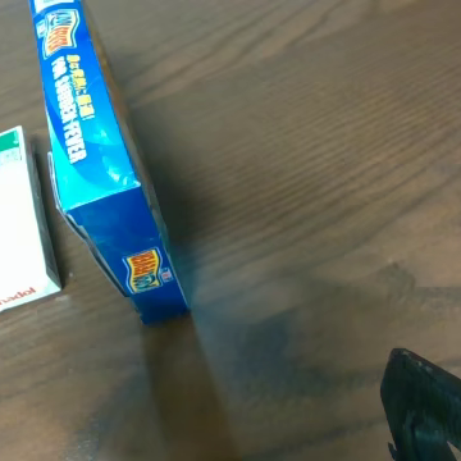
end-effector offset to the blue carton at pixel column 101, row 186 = left 0.9 inches / up 1.3 inches / forward 1.7 inches
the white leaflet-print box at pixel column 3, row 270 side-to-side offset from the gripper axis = left 3.5 inches
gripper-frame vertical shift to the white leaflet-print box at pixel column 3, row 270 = down 1.4 inches
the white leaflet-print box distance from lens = 8.3 inches
